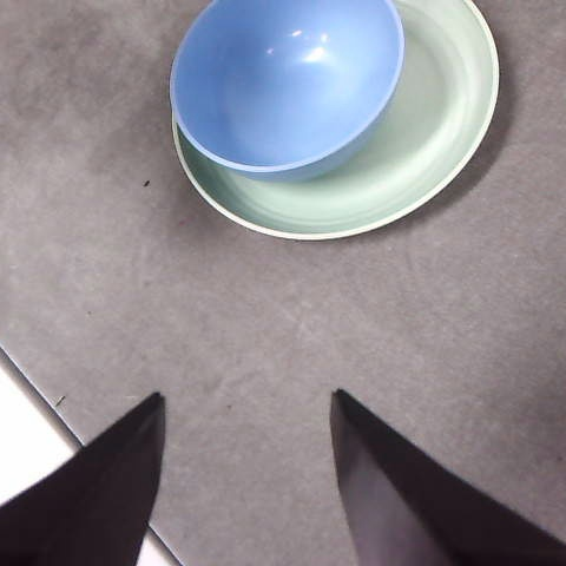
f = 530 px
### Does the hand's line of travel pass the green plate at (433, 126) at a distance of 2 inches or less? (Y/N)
N.

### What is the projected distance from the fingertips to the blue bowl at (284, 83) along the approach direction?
About 27.5 centimetres.

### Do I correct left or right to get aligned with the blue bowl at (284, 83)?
Right.

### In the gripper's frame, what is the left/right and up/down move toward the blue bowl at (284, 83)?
Right: 2.6 centimetres and up: 6.7 centimetres.

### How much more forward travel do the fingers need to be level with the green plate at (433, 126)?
About 22.6 centimetres.

